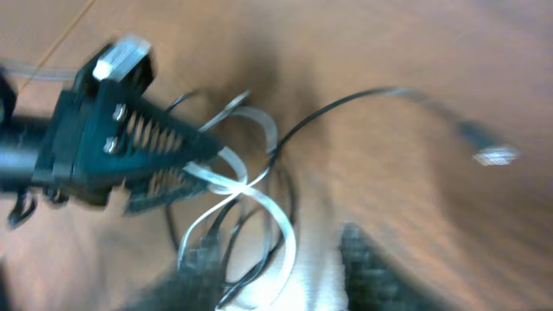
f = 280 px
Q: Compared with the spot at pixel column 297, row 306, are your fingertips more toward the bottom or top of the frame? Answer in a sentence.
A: The fingertips are closer to the top edge than the spot at pixel column 297, row 306.
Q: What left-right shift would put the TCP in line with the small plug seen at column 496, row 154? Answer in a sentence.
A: I need to move sideways to line up with the small plug seen at column 496, row 154, and the move is 175 mm to the right.
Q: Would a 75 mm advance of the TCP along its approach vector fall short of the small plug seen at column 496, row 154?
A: Yes
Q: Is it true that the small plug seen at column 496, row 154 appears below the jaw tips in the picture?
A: No.
